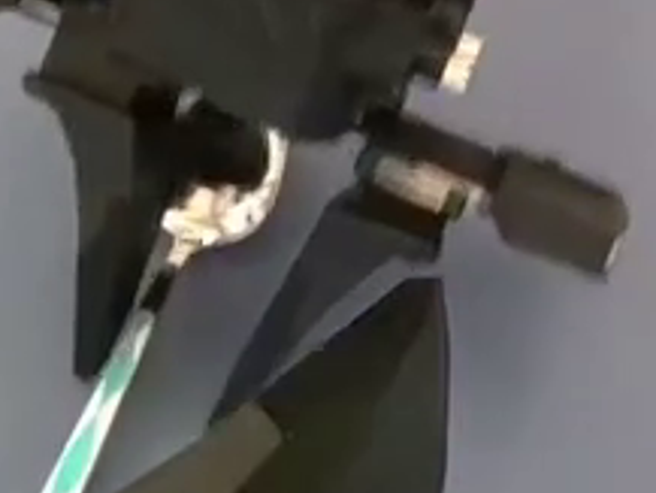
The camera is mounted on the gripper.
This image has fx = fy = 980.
Input: How much is the distance from the surface at (122, 349) to the surface at (433, 482)? Use cm.
Output: 20.3 cm
Input: The surface at (167, 222) closer than 35 cm to the lens?
Output: yep
Input: Could you estimate how far the surface at (328, 19) is from the camera? Use cm.
Output: 18.5 cm
Input: Does the surface at (101, 19) lie farther from the camera than the surface at (433, 482)?
Output: yep
